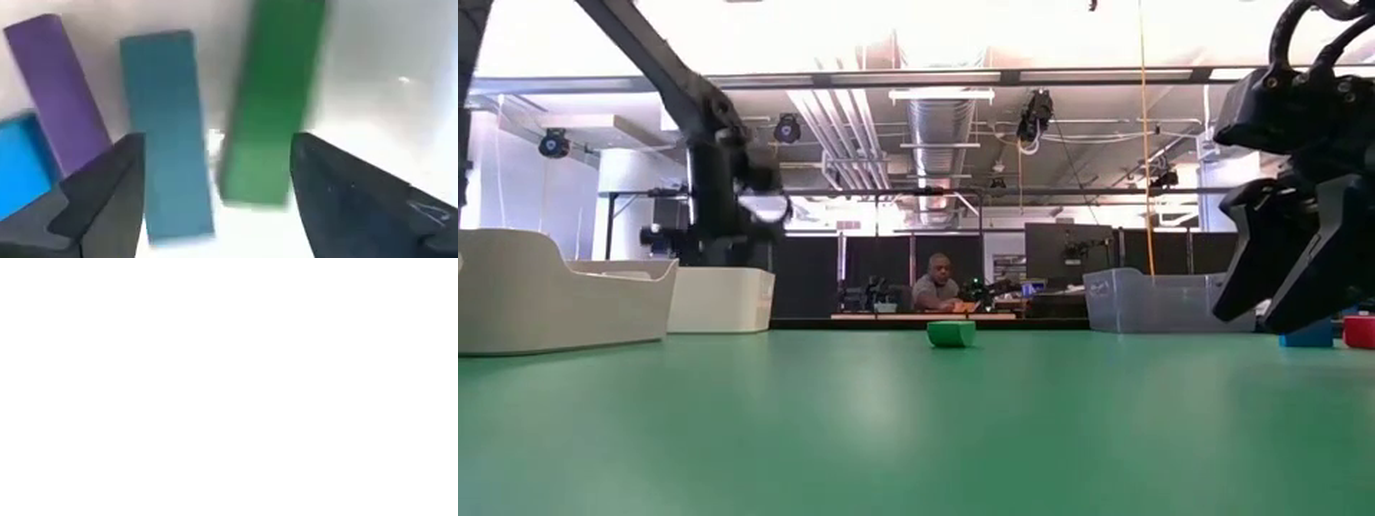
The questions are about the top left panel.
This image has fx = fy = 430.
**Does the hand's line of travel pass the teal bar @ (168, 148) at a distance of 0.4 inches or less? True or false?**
False

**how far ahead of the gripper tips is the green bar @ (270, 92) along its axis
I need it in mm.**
41

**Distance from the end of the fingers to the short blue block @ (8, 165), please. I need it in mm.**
77

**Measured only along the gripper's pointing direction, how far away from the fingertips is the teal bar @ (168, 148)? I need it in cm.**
3.3

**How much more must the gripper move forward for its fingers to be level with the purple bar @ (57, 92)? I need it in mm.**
26

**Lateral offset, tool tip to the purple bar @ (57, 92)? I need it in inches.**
left 1.9

